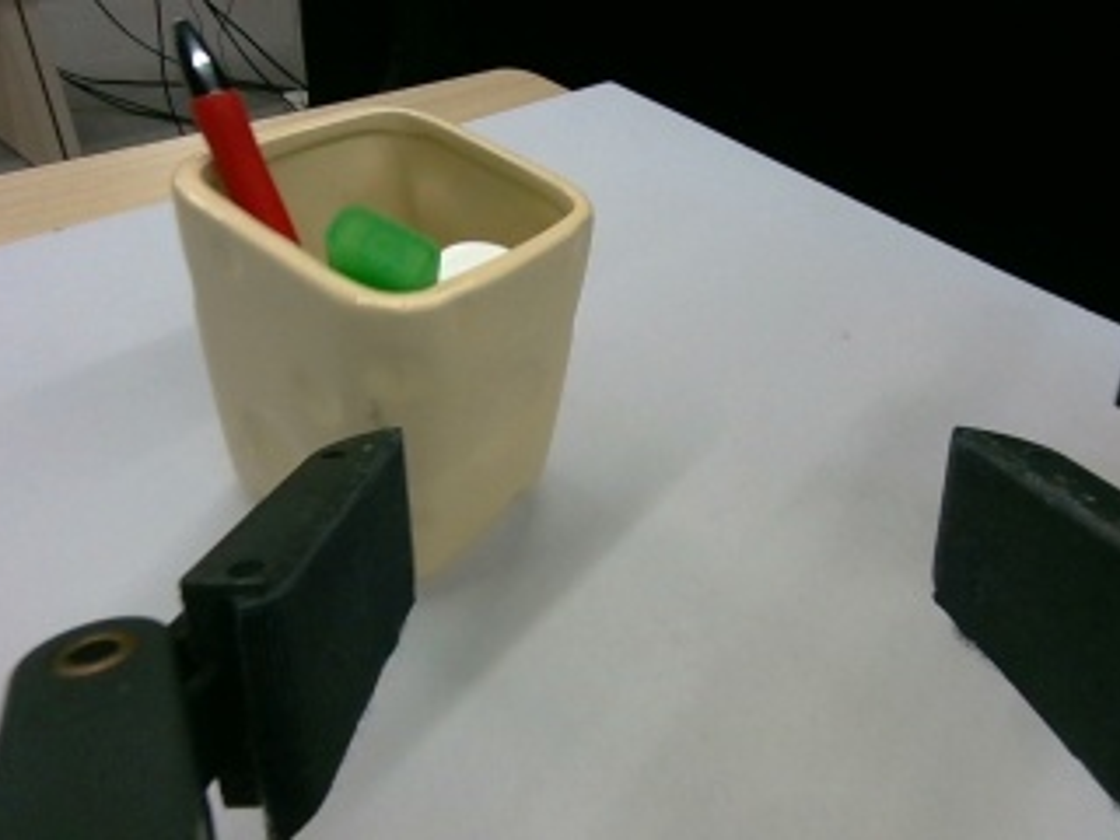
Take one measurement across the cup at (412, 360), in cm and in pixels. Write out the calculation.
Physical size ≈ 13.5 cm
Edge pixels: (362, 109), (452, 559)
Apparent size = √((452 - 362)² + (559 - 109)²) = 459 px
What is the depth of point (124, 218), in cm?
34.4
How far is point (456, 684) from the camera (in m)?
0.218
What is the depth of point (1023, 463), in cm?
8.5
